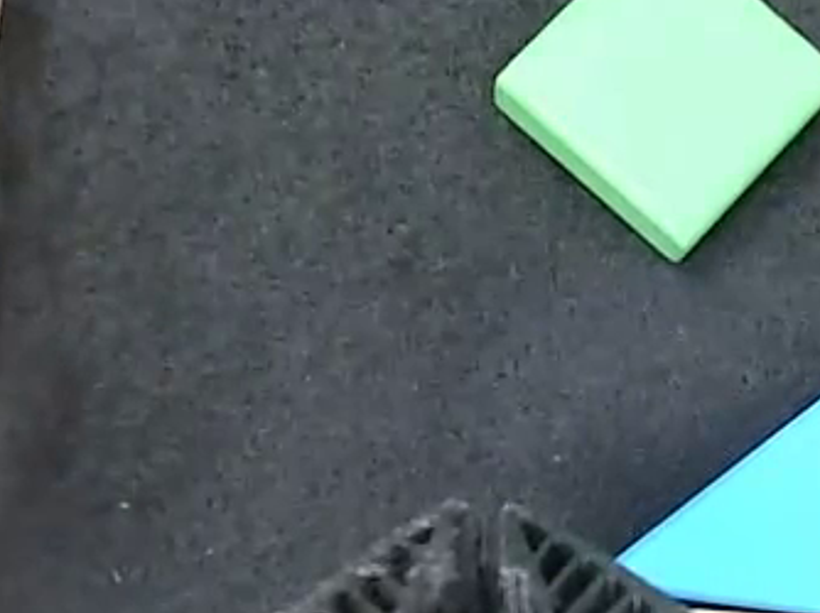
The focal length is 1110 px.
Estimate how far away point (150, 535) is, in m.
0.147
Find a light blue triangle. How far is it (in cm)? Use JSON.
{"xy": [764, 538], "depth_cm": 14.9}
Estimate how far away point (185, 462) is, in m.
0.149
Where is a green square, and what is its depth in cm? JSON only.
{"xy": [666, 84], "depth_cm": 15.6}
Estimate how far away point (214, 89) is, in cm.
15.8
